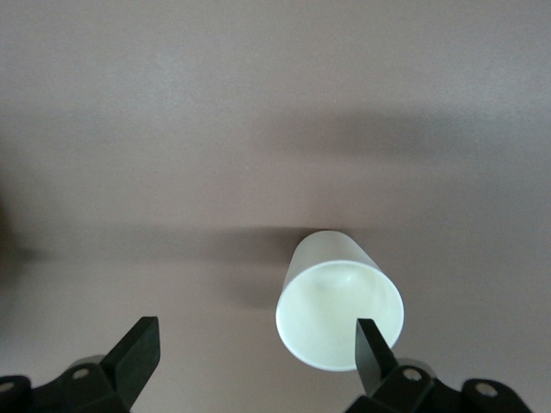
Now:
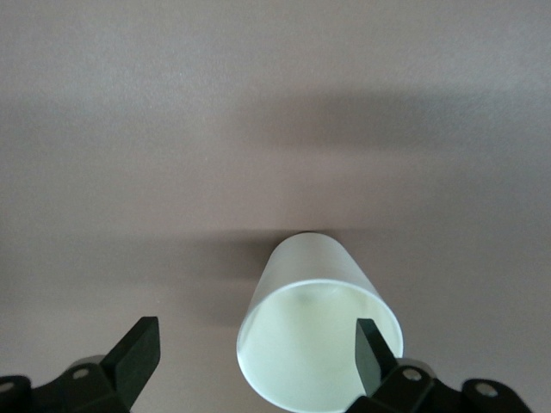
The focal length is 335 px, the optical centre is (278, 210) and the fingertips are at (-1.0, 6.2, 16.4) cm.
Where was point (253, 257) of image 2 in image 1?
[281, 249]
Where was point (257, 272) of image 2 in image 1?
[286, 262]
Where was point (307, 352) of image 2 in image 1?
[328, 326]
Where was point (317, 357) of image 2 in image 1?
[336, 330]
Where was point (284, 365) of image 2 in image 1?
[310, 334]
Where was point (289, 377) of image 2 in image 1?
[315, 343]
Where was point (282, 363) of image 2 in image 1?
[308, 333]
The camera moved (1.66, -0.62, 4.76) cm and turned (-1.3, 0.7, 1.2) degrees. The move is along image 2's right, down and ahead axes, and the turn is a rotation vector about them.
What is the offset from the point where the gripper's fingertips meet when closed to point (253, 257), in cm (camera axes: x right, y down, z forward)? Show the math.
In image 1: (281, 249)
Lens distortion: small
Without the rotation = (281, 249) rotated by (1.3, -0.7, -1.2) degrees = (278, 241)
Parallax in x = 278 - 253 = 25 px
Pixels from centre = 278 - 278 = 0 px
Depth = (focal length * move right - pixels from centre * move ahead) / parallax = (335 * 1.66 - 0 * 4.76) / 25 = (556.1 - 0) / 25 = 556.1 / 25 = 22.2 cm
Right of the camera = (x - centre x) * depth / focal length = (253 - 278) * 22.2 / 335 = -1.7 cm
Down from the camera = (y - centre y) * depth / focal length = (257 - 210) * 22.2 / 335 = 3.1 cm
Offset = (right, down, depth) - fingertips = (-1.7, 3.1, 22.2) - (-1.0, 6.2, 16.4) = (-0.7, -3.1, 5.8) cm
If I closed now, would that point be between the fingertips? no
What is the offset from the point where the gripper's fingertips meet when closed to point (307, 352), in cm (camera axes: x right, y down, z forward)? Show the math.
In image 1: (328, 326)
Lens distortion: small
Without the rotation = (328, 326) rotated by (1.3, -0.7, -1.2) degrees = (326, 316)
Parallax in y = 316 - 352 = -36 px
Pixels from centre = 316 - 210 = 106 px
Depth = (focal length * move down - pixels from centre * move ahead) / parallax = (335 * (-0.62) - 106 * 4.76) / (-36) = (-207.7 - 504.56) / (-36) = -712.26 / (-36) = 19.8 cm
Right of the camera = (x - centre x) * depth / focal length = (307 - 278) * 19.8 / 335 = 1.7 cm
Down from the camera = (y - centre y) * depth / focal length = (352 - 210) * 19.8 / 335 = 8.4 cm
Offset = (right, down, depth) - fingertips = (1.7, 8.4, 19.8) - (-1.0, 6.2, 16.4) = (2.7, 2.2, 3.4) cm
If I closed now, would that point be between the fingertips? no
